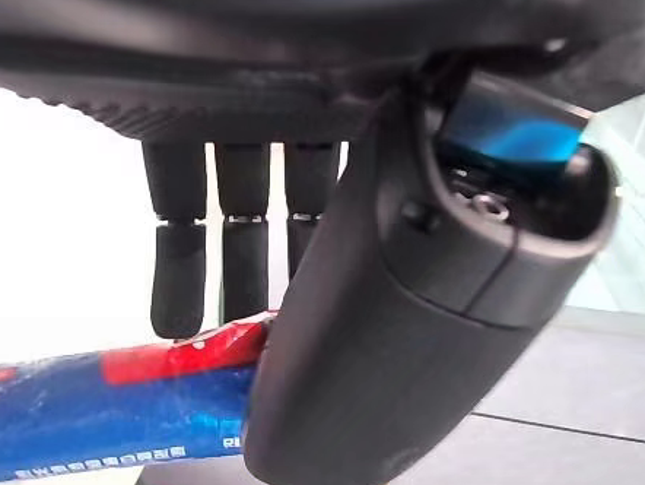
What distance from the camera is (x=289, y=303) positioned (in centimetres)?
7.0

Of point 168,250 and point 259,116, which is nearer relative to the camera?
point 259,116

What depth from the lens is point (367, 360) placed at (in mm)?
60

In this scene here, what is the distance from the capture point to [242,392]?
0.099 m

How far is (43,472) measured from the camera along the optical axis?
0.094m

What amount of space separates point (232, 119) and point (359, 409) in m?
0.053

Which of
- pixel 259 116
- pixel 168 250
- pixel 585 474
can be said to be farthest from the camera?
pixel 585 474

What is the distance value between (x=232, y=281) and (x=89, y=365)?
0.051 m

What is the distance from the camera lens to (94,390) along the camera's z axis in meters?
0.096

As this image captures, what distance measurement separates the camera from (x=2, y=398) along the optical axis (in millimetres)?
94

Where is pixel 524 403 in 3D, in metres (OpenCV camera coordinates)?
(0.295, 0.237, 0.660)

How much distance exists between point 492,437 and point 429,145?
76.8cm

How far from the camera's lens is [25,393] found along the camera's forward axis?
0.310 ft

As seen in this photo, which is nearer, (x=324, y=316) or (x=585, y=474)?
(x=324, y=316)

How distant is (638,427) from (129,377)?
0.781m

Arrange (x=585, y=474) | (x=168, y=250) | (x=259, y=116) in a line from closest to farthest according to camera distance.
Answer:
(x=259, y=116) → (x=168, y=250) → (x=585, y=474)

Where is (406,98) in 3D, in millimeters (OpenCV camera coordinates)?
(10, -17, 53)

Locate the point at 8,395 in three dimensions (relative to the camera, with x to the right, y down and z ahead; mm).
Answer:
(-72, 35, 94)

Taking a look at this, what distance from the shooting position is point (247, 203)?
0.137m

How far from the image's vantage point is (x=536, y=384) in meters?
0.642
